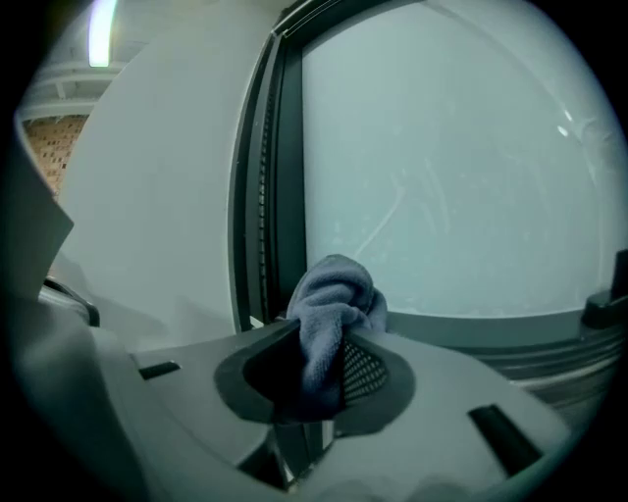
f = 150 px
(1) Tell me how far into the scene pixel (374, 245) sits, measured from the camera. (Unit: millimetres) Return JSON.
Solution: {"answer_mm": 163}
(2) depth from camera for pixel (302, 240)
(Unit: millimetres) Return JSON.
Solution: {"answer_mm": 223}
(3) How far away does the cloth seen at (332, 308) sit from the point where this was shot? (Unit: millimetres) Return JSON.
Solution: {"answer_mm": 94}
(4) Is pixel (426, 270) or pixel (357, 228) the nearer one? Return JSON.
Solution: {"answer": "pixel (426, 270)"}
